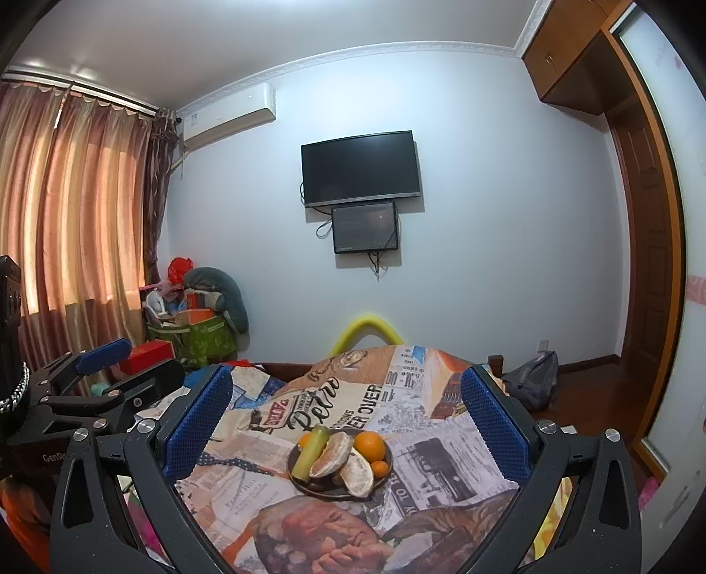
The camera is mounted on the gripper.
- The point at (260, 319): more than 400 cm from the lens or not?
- No.
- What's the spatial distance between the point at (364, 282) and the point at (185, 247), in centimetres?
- About 150.3 cm.
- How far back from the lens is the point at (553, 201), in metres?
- About 1.361 m.
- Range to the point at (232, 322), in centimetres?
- About 180.7 cm.
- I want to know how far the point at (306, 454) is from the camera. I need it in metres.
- About 0.403 m.
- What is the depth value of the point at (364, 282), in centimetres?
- About 171.8 cm.
